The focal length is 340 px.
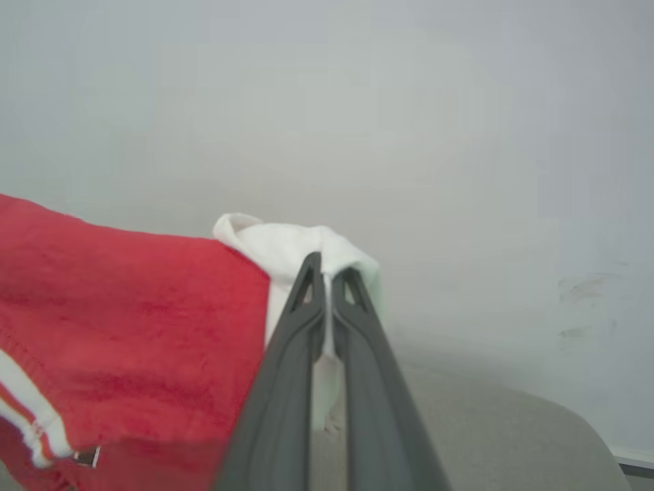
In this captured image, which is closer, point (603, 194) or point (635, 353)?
point (603, 194)

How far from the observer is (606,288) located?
502mm

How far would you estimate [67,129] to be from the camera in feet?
1.926

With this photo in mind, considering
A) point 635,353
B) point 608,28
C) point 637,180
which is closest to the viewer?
point 608,28

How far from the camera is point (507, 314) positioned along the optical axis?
564 mm

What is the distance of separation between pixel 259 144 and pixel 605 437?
86.5 cm

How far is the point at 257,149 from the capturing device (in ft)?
1.712

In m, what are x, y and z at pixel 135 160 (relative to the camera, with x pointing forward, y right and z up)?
(0.583, -0.340, 0.151)

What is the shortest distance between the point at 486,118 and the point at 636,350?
0.470m

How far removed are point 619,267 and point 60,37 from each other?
3.066ft

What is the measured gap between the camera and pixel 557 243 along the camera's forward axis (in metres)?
0.488

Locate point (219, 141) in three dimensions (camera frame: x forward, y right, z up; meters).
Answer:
(0.530, -0.173, 0.167)

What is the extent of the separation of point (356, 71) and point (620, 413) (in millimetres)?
772

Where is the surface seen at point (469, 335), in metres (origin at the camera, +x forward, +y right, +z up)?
(0.604, 0.257, -0.163)

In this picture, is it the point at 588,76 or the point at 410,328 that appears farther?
the point at 410,328

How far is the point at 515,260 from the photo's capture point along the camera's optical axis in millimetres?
515

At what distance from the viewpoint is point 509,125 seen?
1.418 ft

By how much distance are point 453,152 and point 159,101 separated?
457 mm

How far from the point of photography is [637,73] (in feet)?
1.224

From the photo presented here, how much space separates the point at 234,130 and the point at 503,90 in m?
0.382

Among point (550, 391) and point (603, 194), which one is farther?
point (550, 391)

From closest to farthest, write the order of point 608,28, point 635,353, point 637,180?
point 608,28, point 637,180, point 635,353

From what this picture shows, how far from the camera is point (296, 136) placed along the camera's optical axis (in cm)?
49.9
